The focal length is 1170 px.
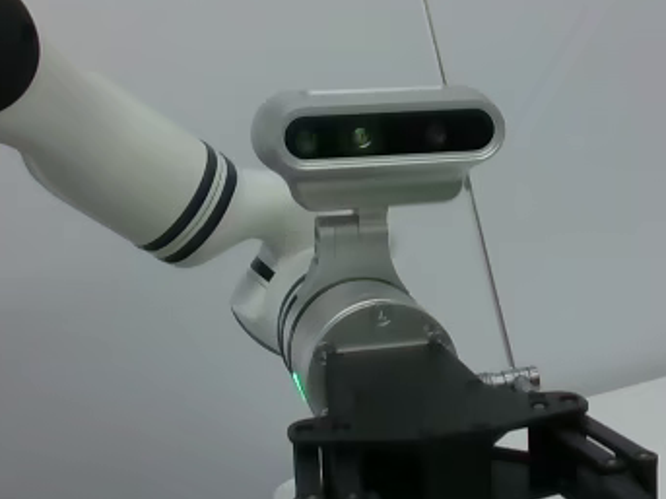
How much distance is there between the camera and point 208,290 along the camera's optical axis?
830mm

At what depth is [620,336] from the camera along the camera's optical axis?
854 millimetres

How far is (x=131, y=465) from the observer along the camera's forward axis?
843 millimetres

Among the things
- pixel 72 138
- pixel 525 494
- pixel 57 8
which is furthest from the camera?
pixel 57 8

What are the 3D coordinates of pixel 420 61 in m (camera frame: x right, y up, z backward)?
(0.061, 0.132, -0.818)

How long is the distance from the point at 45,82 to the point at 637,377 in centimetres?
54.1

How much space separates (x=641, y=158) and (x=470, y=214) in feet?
0.430

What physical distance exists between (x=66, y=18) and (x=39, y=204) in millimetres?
127

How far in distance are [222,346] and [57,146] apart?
1.211 ft

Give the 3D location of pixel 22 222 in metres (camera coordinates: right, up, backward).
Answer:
(-0.210, 0.019, -0.817)

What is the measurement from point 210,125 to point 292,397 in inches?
7.91

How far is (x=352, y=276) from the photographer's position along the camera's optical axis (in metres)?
0.511

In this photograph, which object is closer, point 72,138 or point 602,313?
point 72,138

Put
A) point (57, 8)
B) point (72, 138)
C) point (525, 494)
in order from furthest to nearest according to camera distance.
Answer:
point (57, 8) > point (72, 138) > point (525, 494)

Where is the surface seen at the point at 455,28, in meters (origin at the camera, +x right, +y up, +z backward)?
(0.086, 0.155, -0.817)

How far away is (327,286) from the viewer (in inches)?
20.07

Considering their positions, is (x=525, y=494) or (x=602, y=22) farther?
(x=602, y=22)

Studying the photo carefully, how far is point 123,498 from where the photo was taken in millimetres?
846

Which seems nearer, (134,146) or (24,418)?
(134,146)

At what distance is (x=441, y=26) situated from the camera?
32.13 inches

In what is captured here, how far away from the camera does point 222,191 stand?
0.544 meters

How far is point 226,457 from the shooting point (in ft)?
2.776

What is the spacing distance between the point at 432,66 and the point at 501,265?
151 mm
